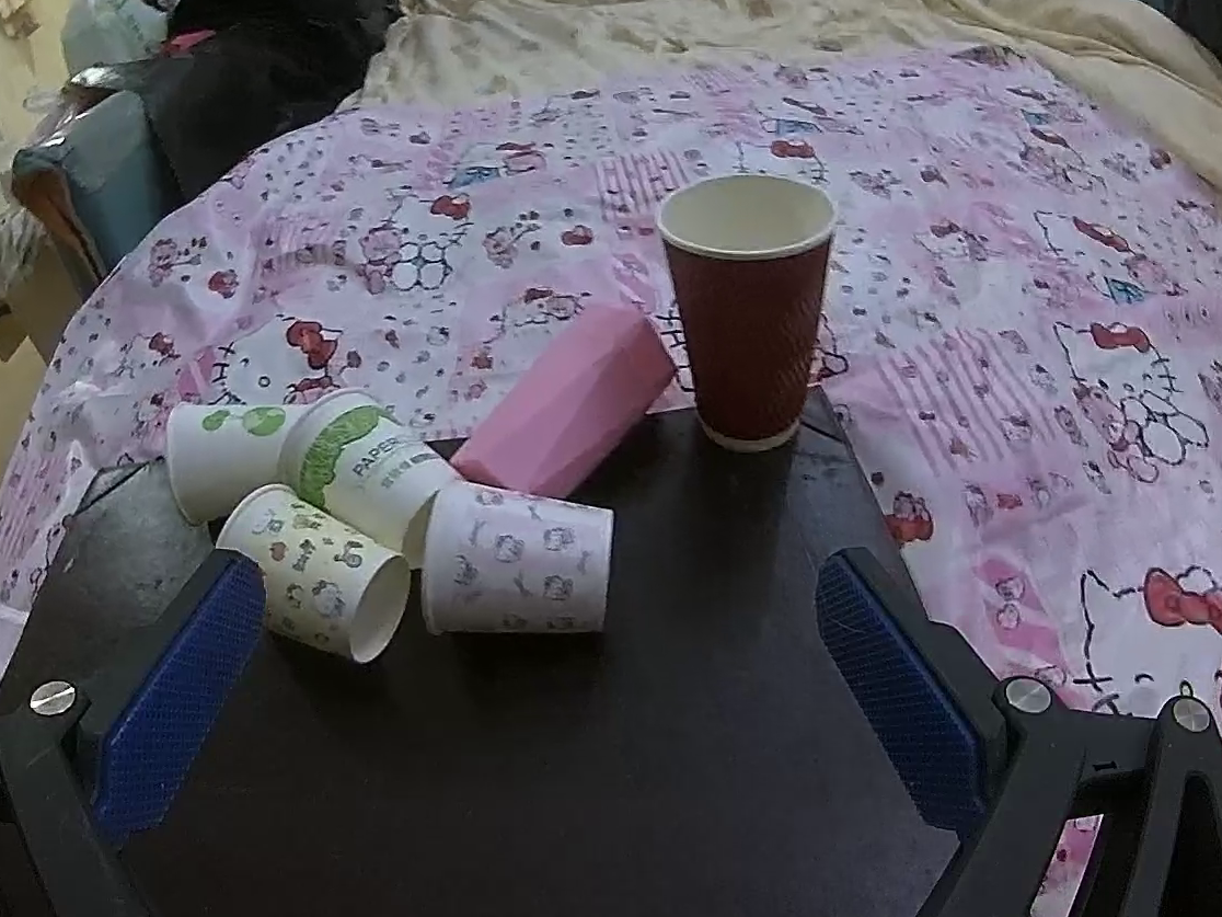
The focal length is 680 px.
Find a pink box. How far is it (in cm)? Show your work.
Position in the image: (567, 408)
Edge pixels: (527, 371), (614, 449)
Span in pixels = sqrt((614 - 527)^2 + (449 - 371)^2) = 117 px
Real span: about 5.9 cm
Distance = focal length * real span / span in pixels = 680 * 5.9 / 117 = 34.3 cm
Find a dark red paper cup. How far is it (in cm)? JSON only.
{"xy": [748, 314], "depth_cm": 29.2}
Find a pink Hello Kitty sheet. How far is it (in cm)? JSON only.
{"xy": [1060, 314], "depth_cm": 35.8}
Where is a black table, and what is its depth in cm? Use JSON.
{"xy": [567, 786], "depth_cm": 22.6}
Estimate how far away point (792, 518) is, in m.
0.31
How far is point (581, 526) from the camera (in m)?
0.27
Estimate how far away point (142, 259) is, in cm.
55.2
